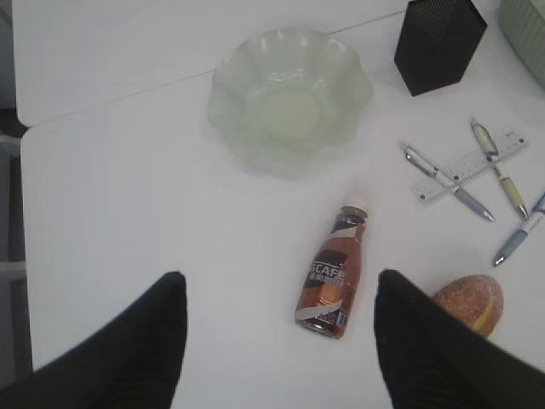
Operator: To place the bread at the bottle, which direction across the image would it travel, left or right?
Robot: Left
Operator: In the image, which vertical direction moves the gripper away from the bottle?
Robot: Up
